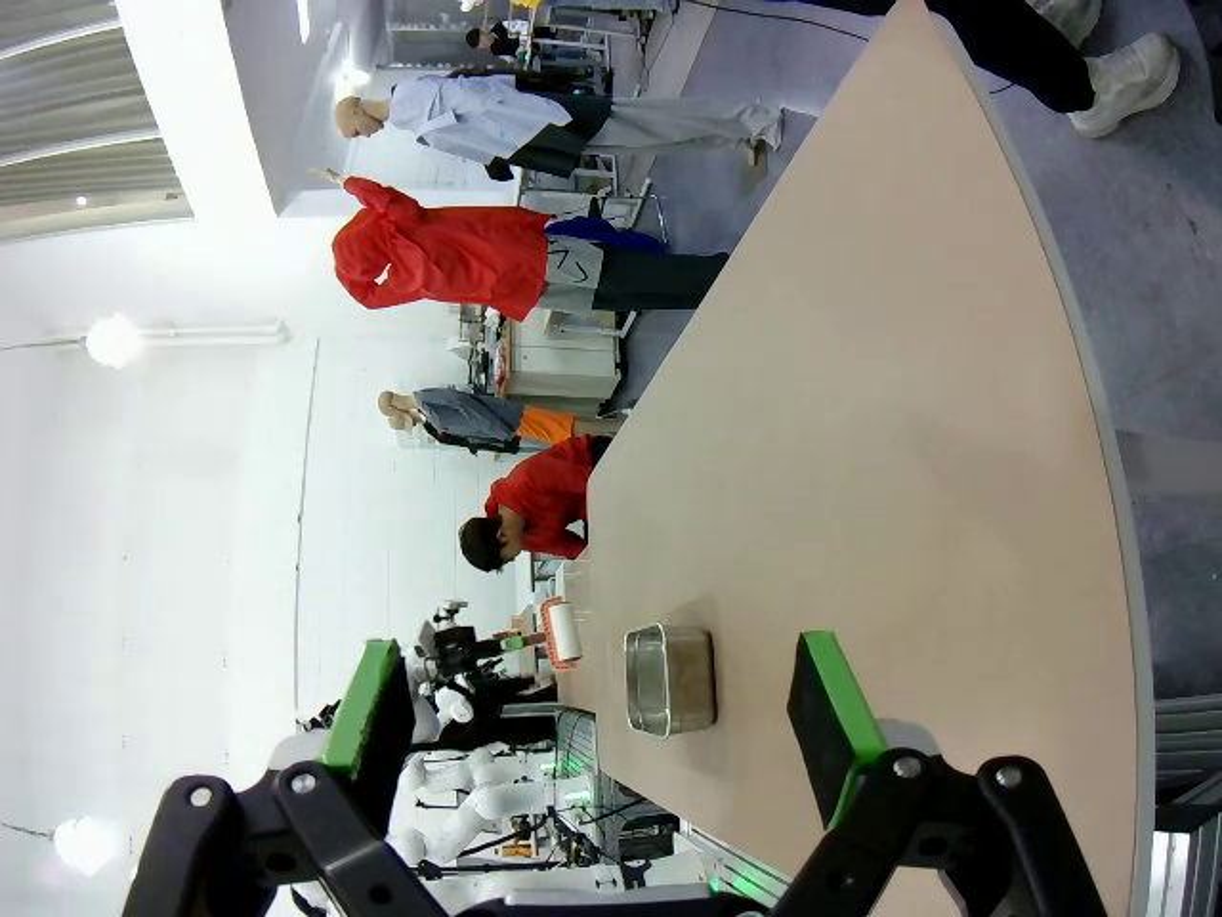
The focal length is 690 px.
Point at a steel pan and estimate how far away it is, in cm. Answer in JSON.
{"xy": [669, 677], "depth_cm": 68.9}
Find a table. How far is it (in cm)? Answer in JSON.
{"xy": [879, 383], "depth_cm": 44.2}
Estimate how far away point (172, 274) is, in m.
4.170
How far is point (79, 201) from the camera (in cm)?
372.0
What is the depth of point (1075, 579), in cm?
26.9
